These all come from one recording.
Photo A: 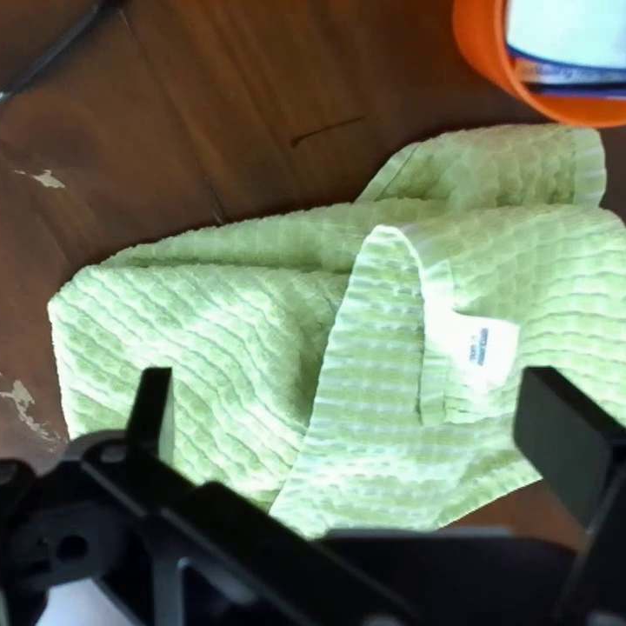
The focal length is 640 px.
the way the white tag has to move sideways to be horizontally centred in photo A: left.
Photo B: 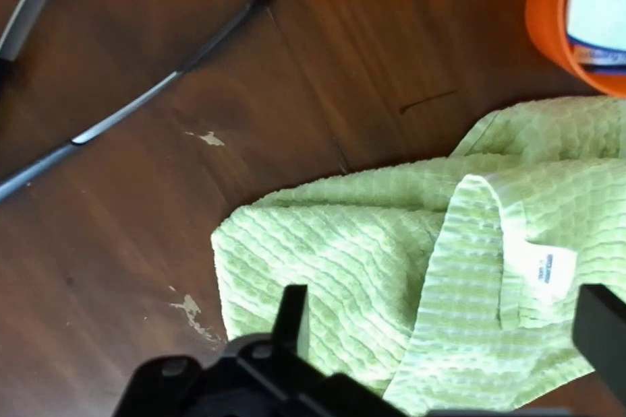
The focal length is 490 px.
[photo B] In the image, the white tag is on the right.
